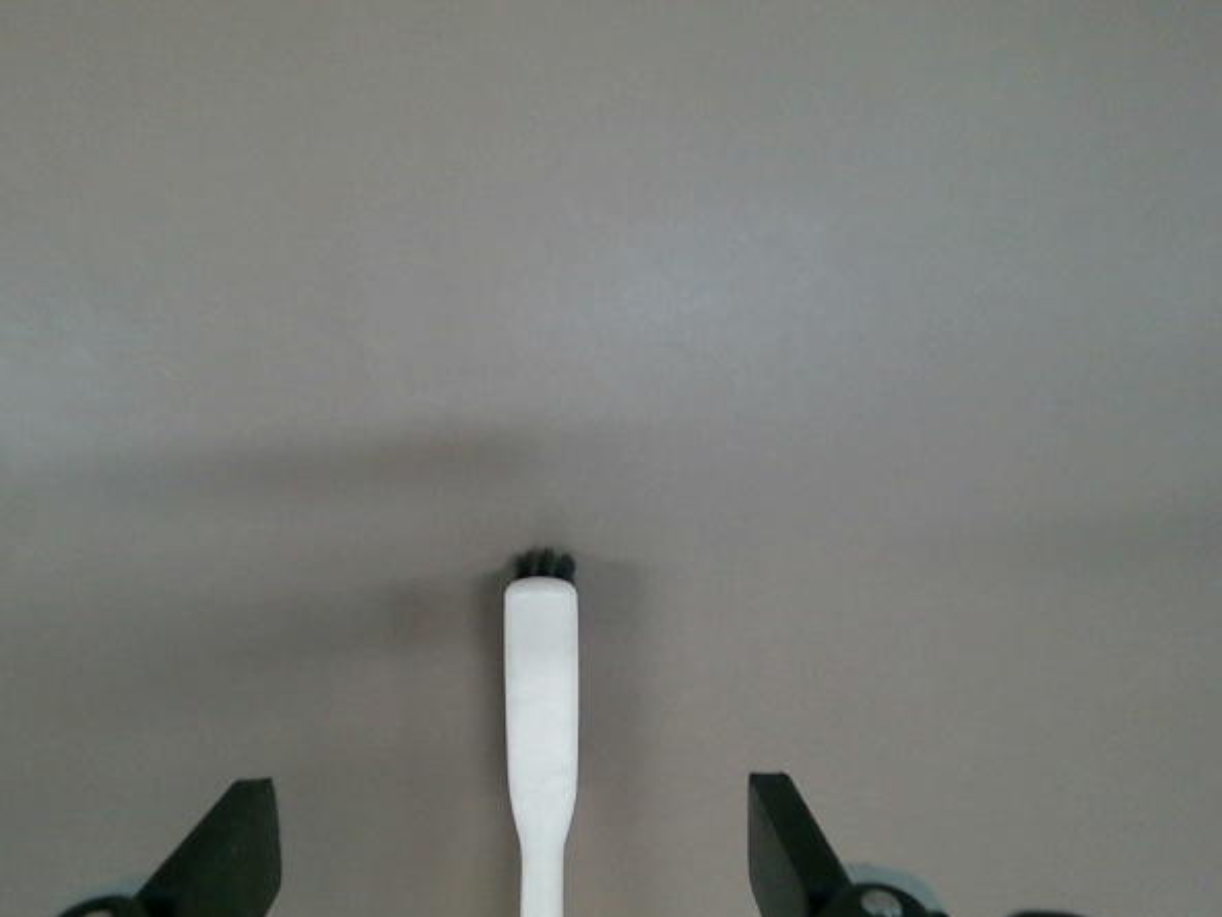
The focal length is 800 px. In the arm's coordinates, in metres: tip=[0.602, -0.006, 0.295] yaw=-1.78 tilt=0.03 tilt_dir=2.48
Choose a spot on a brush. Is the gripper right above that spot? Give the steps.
Brush: pixel (541, 597)
Going straight down, the gripper lands at: (549, 529)
Offset right in the image: about -0.003 m
Offset up in the image: about -0.025 m
Image right, in the arm's axes = (cos(yaw), sin(yaw)) = (cos(-1.78), sin(-1.78)) = (-0.208, -0.978)
Image up, in the arm's axes = (-sin(yaw), cos(yaw)) = (0.978, -0.208)
Move = offset right * image right + offset up * image up = -0.003 * (-0.208, -0.978) + (-0.025) * (0.978, -0.208) = (-0.024, 0.008) m
Target = tip + move = (0.602, -0.006) + (-0.024, 0.008) = (0.578, 0.002) m
Length of the move = sqrt((-0.024)^2 + 0.008^2) = 0.025 m
Lined up (within 0.02 m)? 0.025 >= 0.02, so no
